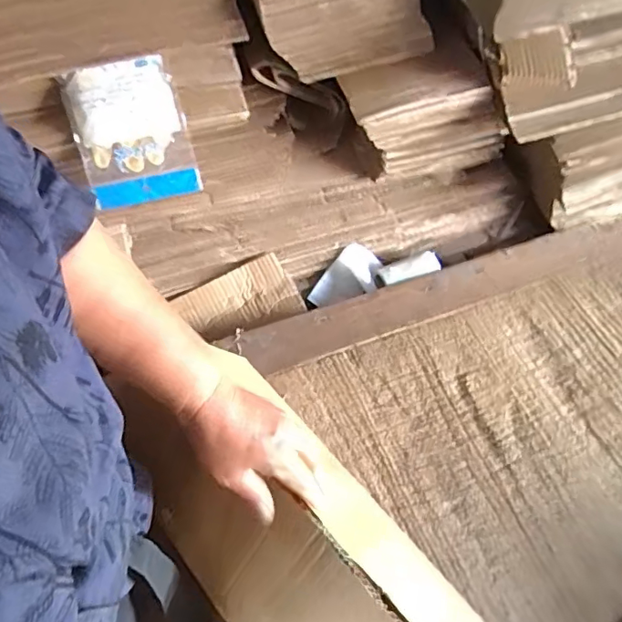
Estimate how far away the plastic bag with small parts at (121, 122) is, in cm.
68.1
